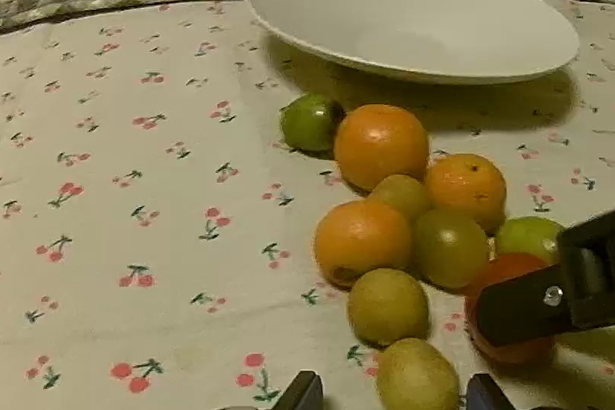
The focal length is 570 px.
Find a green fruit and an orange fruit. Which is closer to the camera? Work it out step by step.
Green fruit: pixel (387, 302), depth ≈ 18.3 cm
Orange fruit: pixel (379, 139), depth ≈ 23.5 cm
Depths: 18.3 < 23.5
Closer to the camera: green fruit
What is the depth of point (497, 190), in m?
0.234
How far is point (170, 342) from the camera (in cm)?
18.3
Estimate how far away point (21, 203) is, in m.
0.219
